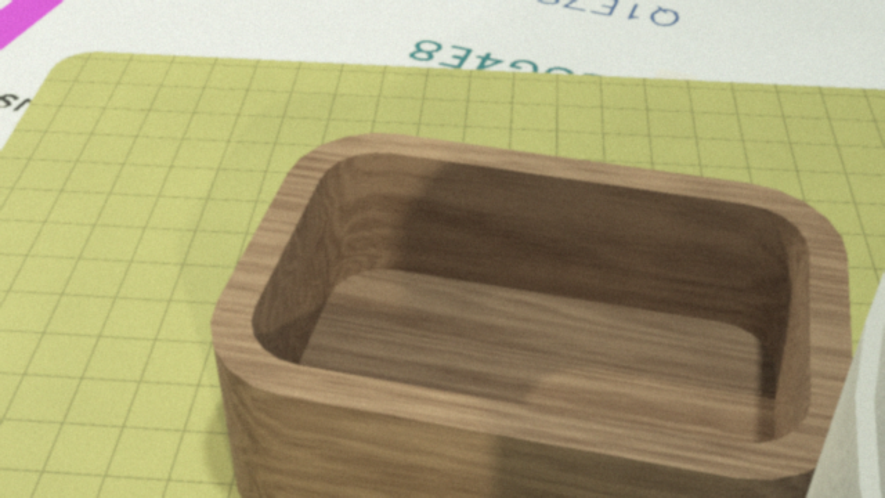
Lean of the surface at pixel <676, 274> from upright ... 0°
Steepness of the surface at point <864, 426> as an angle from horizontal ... 1°
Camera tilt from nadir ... 49°
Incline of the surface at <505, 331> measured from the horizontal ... 0°
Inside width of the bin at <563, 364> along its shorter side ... 3 inches
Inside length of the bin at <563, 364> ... 5 inches
